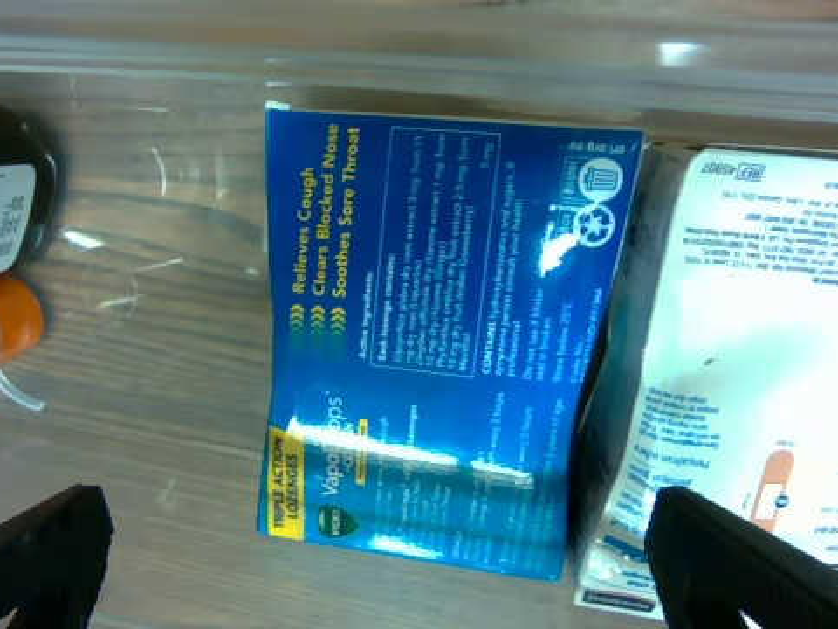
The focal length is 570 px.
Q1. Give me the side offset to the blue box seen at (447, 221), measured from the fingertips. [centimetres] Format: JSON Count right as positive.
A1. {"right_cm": 1.7}

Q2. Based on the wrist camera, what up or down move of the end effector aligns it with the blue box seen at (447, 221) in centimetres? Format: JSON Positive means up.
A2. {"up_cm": 3.8}

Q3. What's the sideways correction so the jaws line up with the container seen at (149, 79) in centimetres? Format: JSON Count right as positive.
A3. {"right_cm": -6.4}

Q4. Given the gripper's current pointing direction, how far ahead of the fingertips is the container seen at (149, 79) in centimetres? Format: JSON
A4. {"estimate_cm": 10.3}

